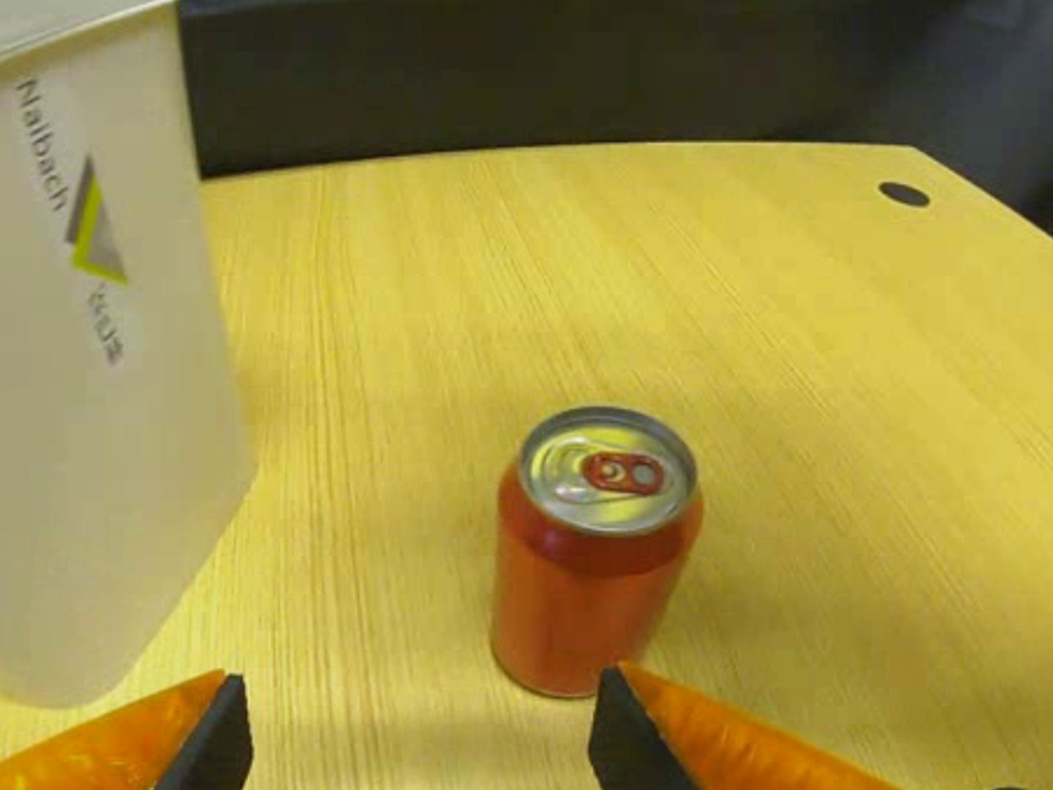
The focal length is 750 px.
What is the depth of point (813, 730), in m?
0.210
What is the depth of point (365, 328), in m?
0.422
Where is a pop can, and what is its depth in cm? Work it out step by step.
Position in the image: (601, 482)
Edge pixels: (498, 548), (685, 555)
Span in pixels = sqrt((685 - 498)^2 + (555 - 548)^2) = 187 px
Physical span ≈ 5.0 cm
Distance from the camera = focal length * physical span / span in pixels = 750 * 5.0 / 187 = 20.1 cm
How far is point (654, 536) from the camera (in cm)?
17.7
